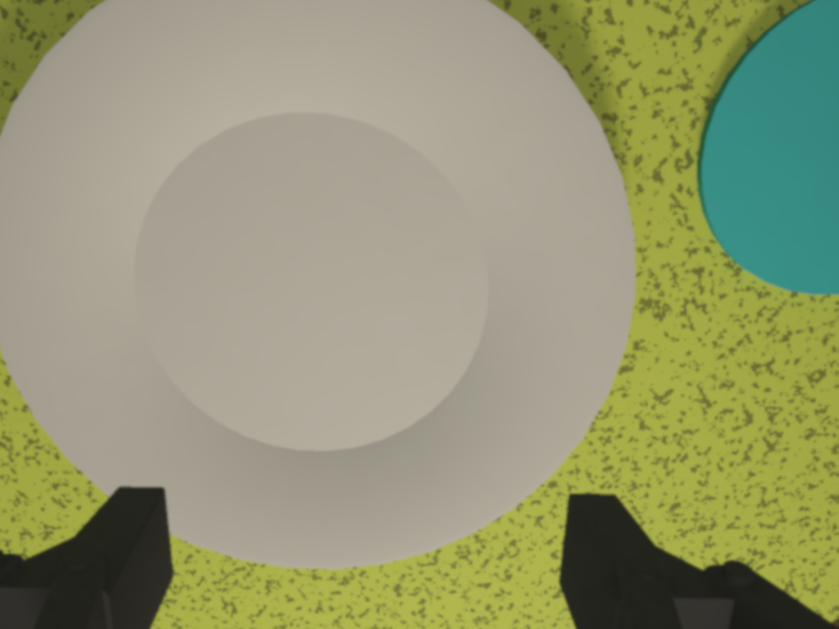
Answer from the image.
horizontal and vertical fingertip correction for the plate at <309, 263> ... Left: 2 cm and up: 3 cm
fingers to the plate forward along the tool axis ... 10 cm
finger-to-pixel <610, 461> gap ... 15 cm
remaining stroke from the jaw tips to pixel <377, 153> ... 10 cm
